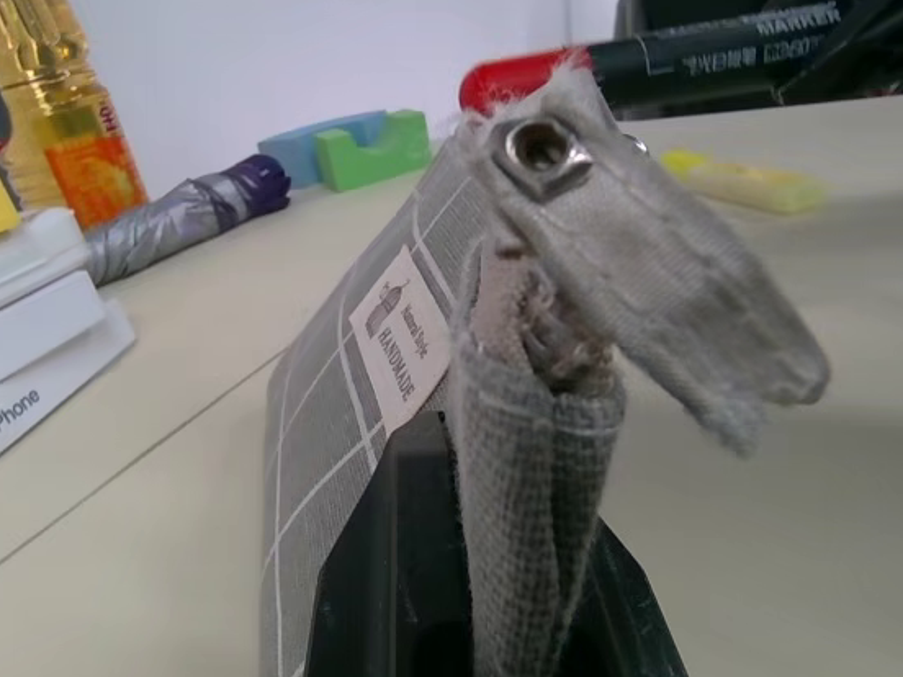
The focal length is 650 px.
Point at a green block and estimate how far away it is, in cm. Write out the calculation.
Location: (350, 167)
Endpoints: (320, 165), (427, 135)
Apparent size = √((427 − 320)² + (165 − 135)²) = 111 px
Real size ≈ 11.0 cm
Depth = focal length × real size ÷ apparent size = 650 × 11.0 ÷ 111 = 64.4 cm
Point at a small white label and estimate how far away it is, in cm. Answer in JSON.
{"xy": [401, 331], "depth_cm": 13.9}
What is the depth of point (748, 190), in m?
0.362
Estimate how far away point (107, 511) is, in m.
0.238
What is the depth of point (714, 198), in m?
0.389
